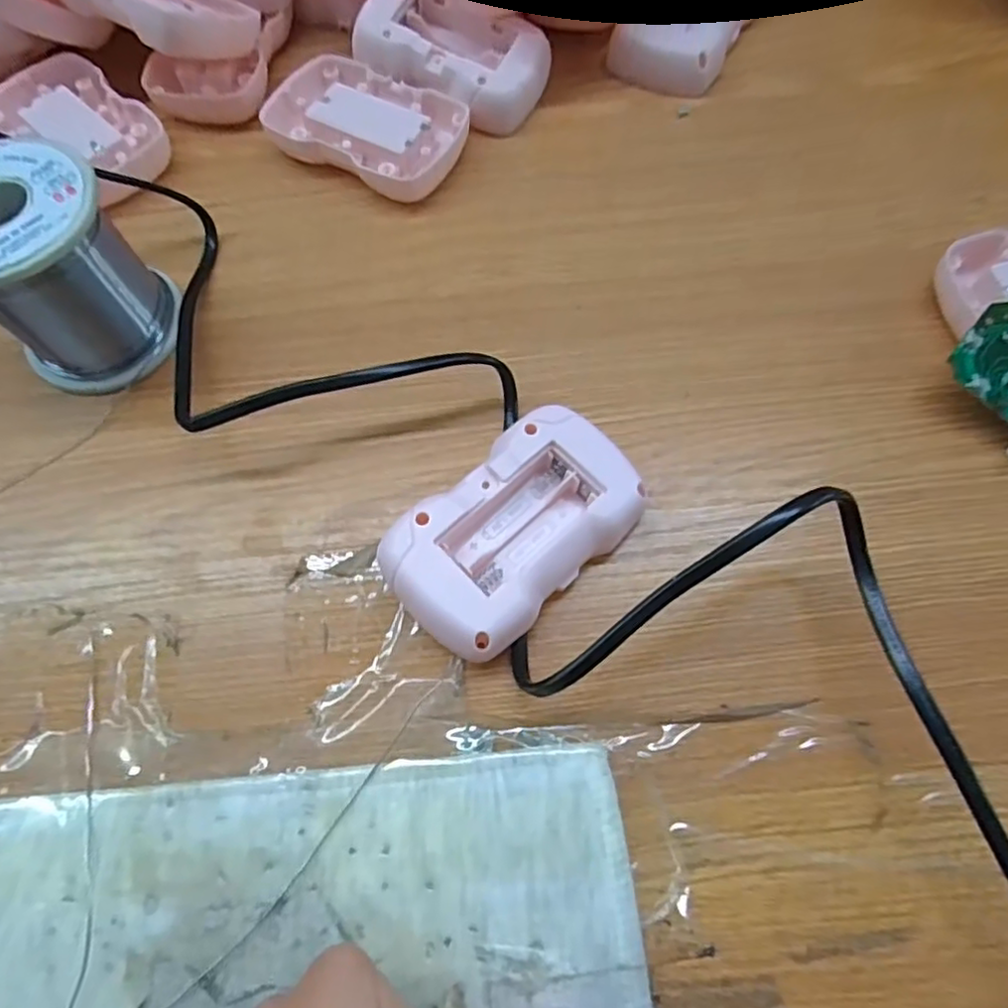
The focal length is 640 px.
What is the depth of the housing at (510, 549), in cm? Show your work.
Endpoints: (414, 618), (612, 441)
True span ≈ 8.7 cm
Span in the image = √((612 - 414)² + (618 - 441)²) = 266 px
Depth = focal length × true span / span in the image = 640 × 8.7 / 266 = 20.9 cm
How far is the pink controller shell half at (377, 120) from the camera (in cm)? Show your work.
Endpoints: (276, 88), (456, 163)
True span ≈ 8.9 cm
Span in the image = √((456 - 276)² + (163 - 88)²) = 195 px
Depth = focal length × true span / span in the image = 640 × 8.9 / 195 = 29.2 cm
